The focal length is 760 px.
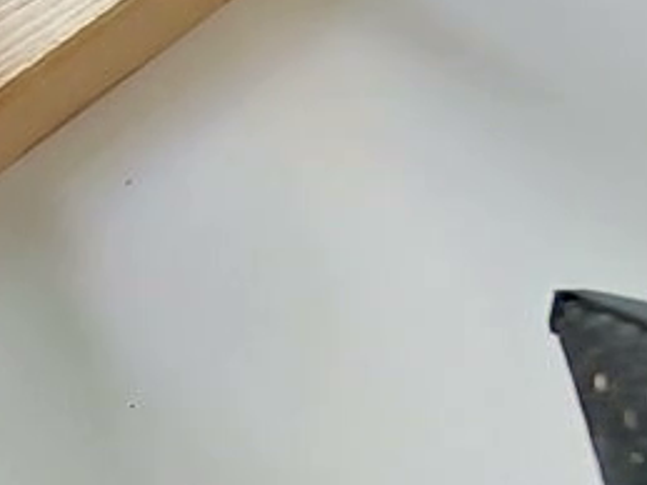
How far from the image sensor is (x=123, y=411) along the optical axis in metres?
0.194

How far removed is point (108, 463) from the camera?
188 mm

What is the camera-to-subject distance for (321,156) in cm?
22.0

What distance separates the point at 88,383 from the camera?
0.198m

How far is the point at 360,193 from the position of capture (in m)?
0.214

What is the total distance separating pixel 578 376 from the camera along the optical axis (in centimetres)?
9.8

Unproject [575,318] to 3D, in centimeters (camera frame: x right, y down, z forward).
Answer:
(3.1, 1.0, 9.7)

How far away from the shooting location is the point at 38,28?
0.219m

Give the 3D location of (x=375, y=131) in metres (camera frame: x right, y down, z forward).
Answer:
(0.015, -0.032, 0.222)

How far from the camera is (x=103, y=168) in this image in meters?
0.227

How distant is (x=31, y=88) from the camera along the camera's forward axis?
217mm

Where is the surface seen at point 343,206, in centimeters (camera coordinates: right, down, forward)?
(0.5, -1.0, 21.3)
